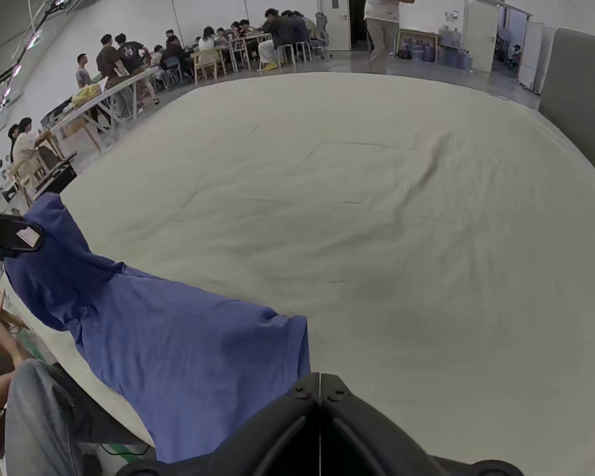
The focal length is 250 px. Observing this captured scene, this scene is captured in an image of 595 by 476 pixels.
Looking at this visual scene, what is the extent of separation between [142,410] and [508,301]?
445mm

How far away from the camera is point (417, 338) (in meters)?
0.227

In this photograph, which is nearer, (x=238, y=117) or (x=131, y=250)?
(x=131, y=250)

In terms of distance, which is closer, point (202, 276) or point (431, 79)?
point (202, 276)

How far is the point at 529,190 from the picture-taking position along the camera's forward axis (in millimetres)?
367

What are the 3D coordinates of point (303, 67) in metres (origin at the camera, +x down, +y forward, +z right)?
(-3.219, 4.160, 0.051)

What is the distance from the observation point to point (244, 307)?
257 millimetres

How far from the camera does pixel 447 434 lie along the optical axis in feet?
0.506

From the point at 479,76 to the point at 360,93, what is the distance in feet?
19.191

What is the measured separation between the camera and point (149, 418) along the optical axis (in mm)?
195

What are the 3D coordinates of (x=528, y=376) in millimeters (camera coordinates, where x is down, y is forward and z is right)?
(139, 165, 247)

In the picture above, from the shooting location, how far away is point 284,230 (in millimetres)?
362

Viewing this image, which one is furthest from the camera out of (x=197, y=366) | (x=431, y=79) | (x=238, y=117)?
(x=431, y=79)

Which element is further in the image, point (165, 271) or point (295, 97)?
point (295, 97)

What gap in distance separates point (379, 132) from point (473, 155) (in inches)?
8.76

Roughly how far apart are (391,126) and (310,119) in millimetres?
215

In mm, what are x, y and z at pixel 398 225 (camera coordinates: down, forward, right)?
(-19, 338, 140)

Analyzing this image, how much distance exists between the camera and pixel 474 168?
42.3 centimetres

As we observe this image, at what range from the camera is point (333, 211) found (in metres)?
0.375

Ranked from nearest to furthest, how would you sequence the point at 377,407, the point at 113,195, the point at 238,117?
the point at 377,407 → the point at 113,195 → the point at 238,117

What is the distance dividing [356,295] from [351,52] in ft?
23.863

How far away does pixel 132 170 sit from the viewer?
2.141 feet

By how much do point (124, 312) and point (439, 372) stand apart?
0.383 m
